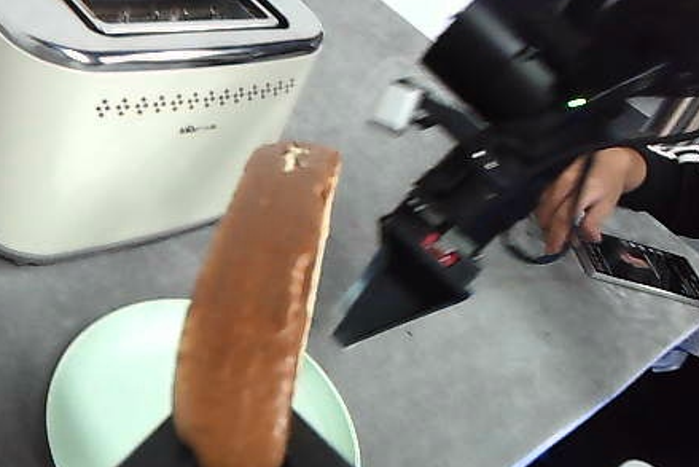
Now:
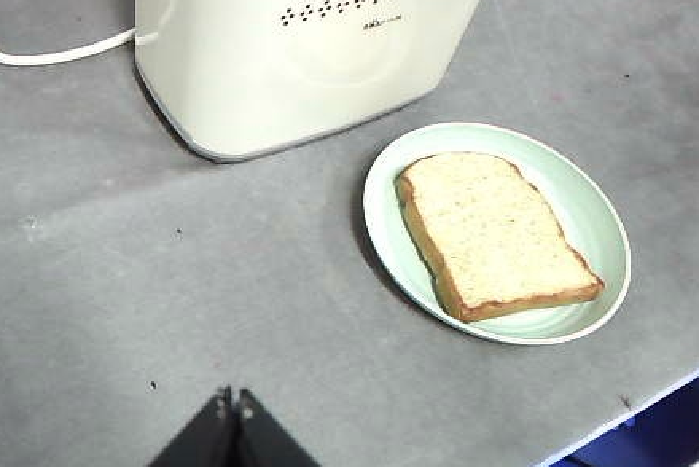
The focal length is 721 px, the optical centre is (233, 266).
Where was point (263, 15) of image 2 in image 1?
[78, 103]
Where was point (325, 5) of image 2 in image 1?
[142, 102]
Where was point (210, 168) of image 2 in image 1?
[11, 269]
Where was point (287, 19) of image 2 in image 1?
[102, 111]
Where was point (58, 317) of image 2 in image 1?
out of view
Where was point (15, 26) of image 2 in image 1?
out of view
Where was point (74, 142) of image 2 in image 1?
out of view
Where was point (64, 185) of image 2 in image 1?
out of view
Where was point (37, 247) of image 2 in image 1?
out of view
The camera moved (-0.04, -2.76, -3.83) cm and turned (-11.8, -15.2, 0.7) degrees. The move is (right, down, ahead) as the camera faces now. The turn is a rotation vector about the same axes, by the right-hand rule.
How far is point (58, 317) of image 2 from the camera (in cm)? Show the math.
In image 1: out of view, so can't triangulate
Depth ≈ 48.0 cm
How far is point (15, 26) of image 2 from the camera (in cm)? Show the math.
In image 1: out of view, so can't triangulate
Depth ≈ 62.5 cm
